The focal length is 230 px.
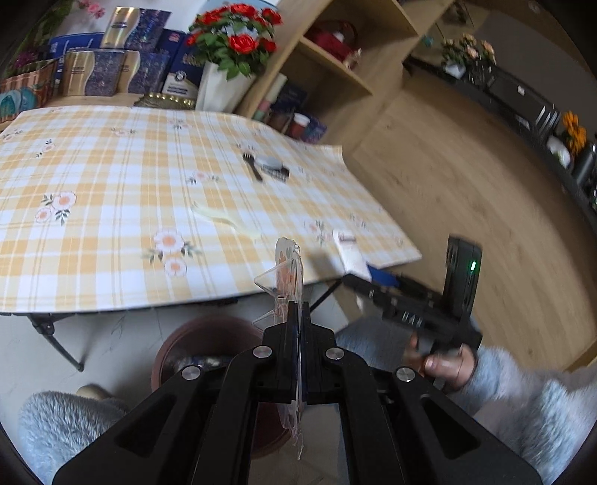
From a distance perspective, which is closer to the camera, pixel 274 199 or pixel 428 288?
pixel 428 288

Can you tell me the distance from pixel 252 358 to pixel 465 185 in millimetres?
864

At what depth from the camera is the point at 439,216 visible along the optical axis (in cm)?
71.5

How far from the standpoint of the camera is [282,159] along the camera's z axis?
60.4 centimetres

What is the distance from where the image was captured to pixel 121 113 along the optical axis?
356mm

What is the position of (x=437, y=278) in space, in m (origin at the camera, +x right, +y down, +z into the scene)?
(0.519, 0.110, 0.731)

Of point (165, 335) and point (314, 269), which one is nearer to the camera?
point (314, 269)

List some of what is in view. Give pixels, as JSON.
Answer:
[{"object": "blister pack", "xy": [289, 276]}]

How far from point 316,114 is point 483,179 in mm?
791

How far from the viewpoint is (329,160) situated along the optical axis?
0.875 metres

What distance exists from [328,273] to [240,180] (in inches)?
9.30

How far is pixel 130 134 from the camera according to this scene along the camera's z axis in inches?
12.94

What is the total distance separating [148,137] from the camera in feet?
1.163

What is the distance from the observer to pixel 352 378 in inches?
2.46

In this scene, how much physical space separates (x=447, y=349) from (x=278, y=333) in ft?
0.766

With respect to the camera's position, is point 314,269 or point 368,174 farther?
point 368,174

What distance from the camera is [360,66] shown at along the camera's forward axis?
0.752 m

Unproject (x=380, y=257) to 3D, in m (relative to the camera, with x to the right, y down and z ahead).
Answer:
(0.196, 0.023, 0.514)
